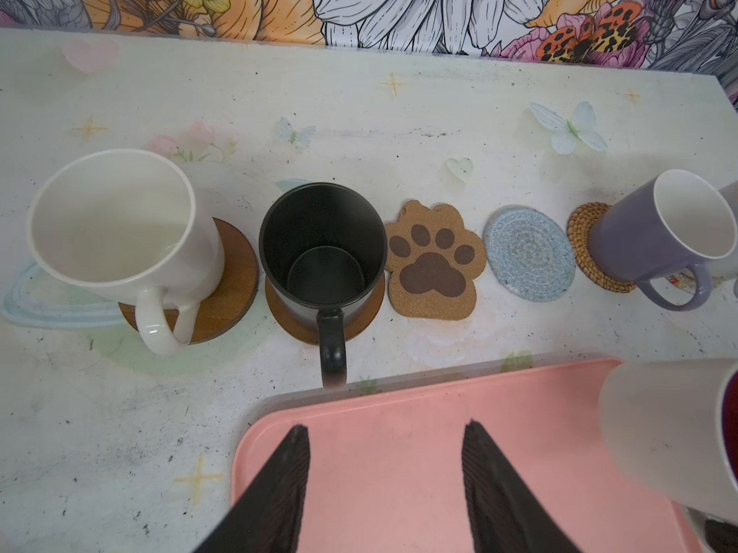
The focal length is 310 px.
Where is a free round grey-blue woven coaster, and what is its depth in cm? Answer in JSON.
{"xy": [528, 254], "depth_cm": 34.1}
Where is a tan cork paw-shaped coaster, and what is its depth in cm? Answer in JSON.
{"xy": [432, 266], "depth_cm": 31.5}
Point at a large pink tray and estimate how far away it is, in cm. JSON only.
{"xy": [387, 502], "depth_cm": 24.7}
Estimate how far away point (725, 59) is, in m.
0.544
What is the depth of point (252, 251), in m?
0.286
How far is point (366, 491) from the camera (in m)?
0.247
